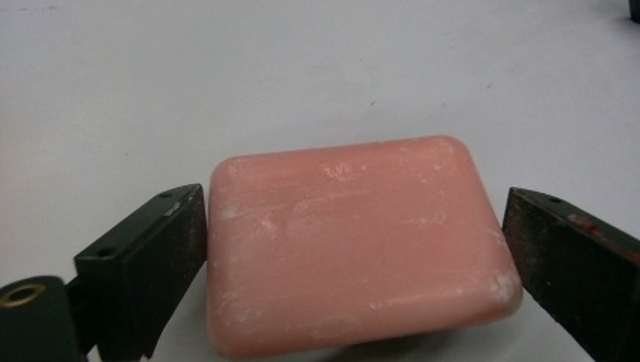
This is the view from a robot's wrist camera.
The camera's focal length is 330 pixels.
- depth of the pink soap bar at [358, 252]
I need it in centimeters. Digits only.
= 7.0
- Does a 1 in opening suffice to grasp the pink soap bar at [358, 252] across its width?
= No
